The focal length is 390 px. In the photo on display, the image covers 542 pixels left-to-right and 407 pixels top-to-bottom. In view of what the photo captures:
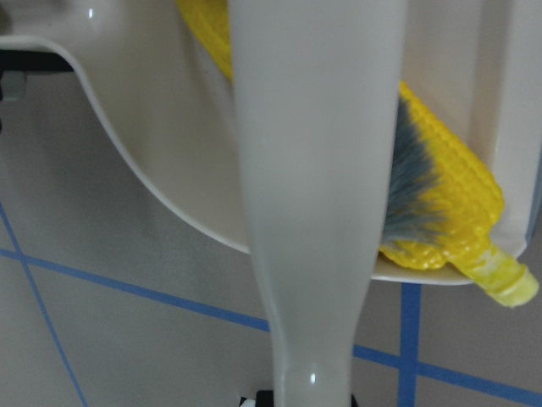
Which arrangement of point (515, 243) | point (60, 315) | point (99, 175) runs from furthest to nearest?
point (60, 315) → point (99, 175) → point (515, 243)

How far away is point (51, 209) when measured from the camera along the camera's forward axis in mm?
345

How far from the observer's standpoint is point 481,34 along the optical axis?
145mm

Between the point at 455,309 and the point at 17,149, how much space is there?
1.149 feet

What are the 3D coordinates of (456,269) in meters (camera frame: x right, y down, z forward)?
(0.073, 0.026, 0.154)

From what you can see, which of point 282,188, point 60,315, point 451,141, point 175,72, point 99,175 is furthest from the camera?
point 60,315

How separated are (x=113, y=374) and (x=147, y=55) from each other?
0.371 meters

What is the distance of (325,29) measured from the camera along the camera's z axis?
0.085 metres

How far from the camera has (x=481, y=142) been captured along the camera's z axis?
16.0cm

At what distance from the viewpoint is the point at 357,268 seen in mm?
105

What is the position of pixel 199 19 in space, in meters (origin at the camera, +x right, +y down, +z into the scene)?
(-0.031, -0.077, 0.165)

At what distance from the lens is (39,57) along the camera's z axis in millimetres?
167

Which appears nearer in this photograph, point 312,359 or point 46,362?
point 312,359

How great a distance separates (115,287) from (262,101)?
30.7cm

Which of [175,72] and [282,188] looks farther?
[175,72]

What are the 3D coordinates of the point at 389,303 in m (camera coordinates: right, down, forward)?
(0.066, 0.056, 0.218)

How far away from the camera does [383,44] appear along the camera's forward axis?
9.0 centimetres

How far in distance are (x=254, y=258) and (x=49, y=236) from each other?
326mm

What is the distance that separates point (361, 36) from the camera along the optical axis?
8.7cm

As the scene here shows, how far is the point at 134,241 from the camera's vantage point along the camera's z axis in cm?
30.8

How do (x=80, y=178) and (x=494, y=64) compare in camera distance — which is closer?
(x=494, y=64)
